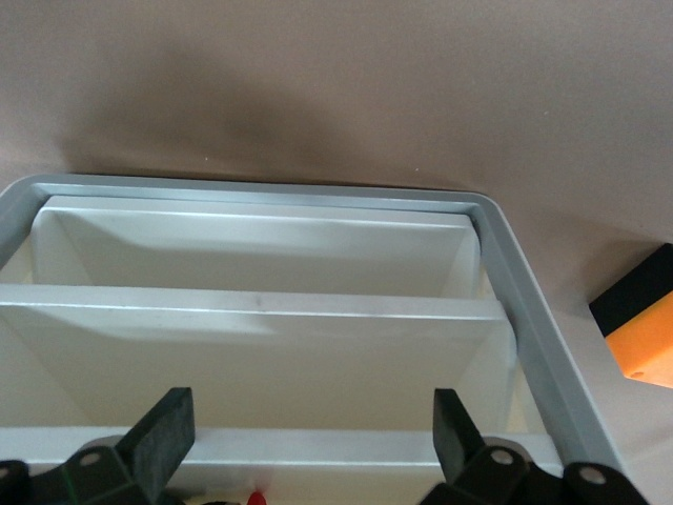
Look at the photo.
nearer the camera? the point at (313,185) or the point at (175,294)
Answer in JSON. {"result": "point at (175,294)"}
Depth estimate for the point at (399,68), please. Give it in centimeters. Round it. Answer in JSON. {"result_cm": 20}
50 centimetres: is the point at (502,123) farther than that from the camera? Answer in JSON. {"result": false}
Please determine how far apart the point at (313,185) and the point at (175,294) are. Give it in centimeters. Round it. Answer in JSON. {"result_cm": 11}
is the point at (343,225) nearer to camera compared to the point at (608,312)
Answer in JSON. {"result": true}
